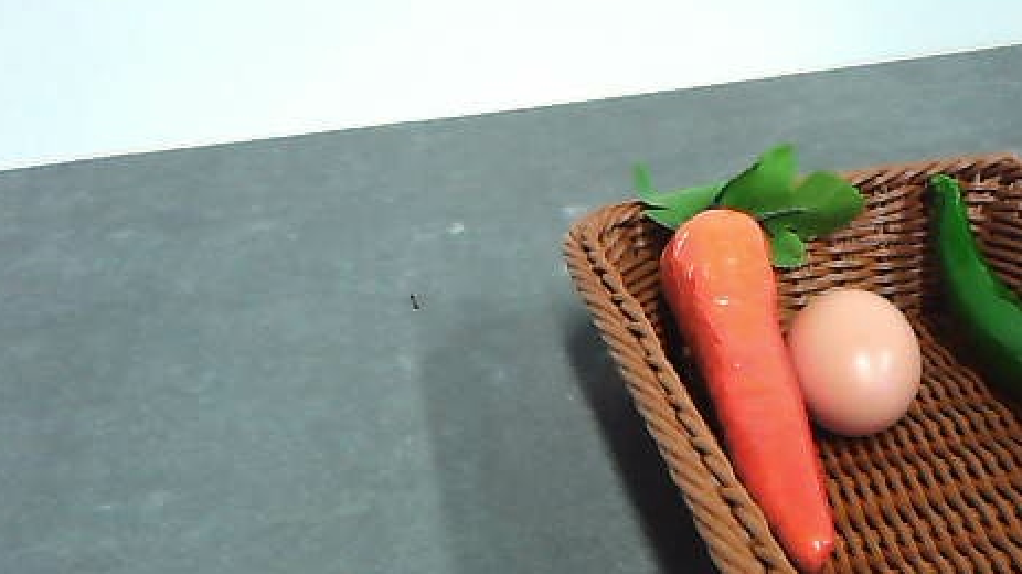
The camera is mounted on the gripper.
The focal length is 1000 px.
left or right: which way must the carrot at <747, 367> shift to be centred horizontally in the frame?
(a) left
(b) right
a

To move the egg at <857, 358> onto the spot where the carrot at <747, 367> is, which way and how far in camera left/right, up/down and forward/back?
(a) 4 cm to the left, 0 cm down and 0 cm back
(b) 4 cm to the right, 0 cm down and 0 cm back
a

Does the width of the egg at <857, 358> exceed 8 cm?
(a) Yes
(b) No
b

